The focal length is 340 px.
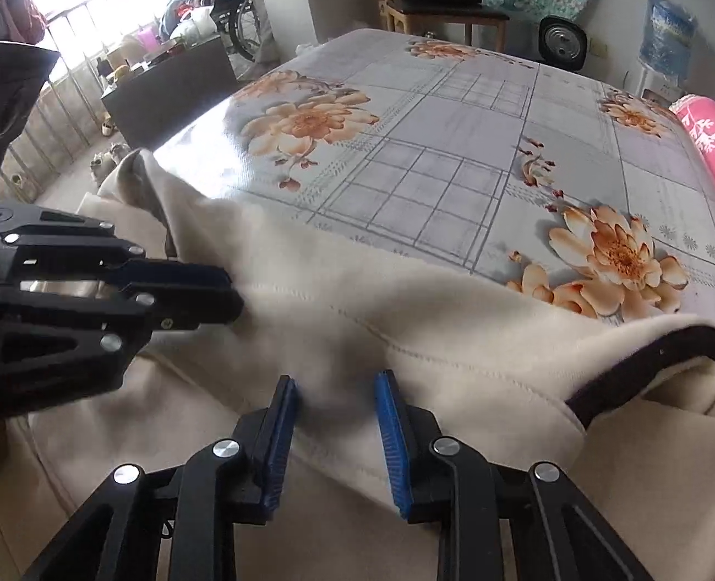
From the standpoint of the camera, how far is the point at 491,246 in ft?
0.59

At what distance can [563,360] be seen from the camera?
9.9cm

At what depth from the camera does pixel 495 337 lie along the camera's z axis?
0.12 meters

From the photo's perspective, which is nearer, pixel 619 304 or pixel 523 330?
pixel 523 330

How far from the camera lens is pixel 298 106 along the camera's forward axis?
298mm

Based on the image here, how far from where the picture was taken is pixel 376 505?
10.4 centimetres

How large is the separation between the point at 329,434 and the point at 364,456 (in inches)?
0.62

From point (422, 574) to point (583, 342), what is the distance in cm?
10.0

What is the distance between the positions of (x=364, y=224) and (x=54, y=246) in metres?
0.16

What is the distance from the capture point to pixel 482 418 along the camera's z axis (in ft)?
0.33

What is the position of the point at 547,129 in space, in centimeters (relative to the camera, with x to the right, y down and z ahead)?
(17.5, -14.7, 24.8)

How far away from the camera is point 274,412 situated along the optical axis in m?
0.09

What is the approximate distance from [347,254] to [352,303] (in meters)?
0.03

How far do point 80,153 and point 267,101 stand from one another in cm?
232.2

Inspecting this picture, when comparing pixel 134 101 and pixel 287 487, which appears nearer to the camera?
pixel 287 487

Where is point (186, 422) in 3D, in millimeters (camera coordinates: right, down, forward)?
(-76, 59, 130)

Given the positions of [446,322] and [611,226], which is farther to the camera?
[611,226]

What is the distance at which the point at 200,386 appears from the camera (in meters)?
0.14

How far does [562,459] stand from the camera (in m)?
0.09

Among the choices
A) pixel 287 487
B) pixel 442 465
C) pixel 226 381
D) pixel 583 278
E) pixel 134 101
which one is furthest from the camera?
pixel 134 101

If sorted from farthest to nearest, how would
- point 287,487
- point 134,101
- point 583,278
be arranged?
point 134,101 → point 583,278 → point 287,487

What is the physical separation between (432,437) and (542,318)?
75 millimetres

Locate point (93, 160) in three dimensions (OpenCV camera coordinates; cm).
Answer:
(-126.5, -65.6, 118.6)
